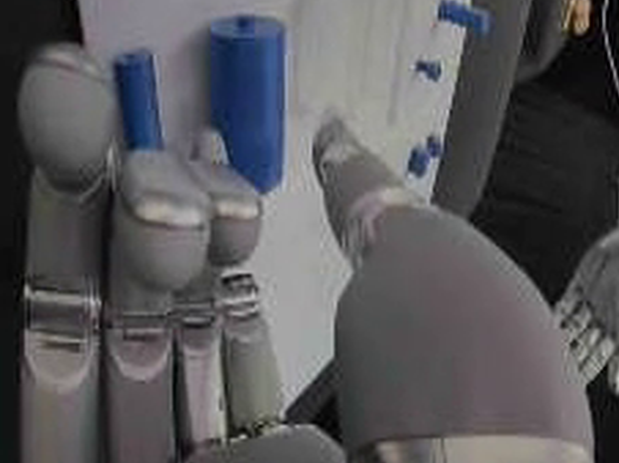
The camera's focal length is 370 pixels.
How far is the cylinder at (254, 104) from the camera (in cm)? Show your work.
Physical size ≈ 3.1 cm
Endpoints: (209, 104), (286, 104)
Size in the image = 286 - 209 = 77 px
Distance from the camera = focal length × physical size / size in the image = 370 × 3.1 / 77 = 14.9 cm
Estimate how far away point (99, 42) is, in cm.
11.6
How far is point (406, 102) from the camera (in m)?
0.302
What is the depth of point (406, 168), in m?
0.353
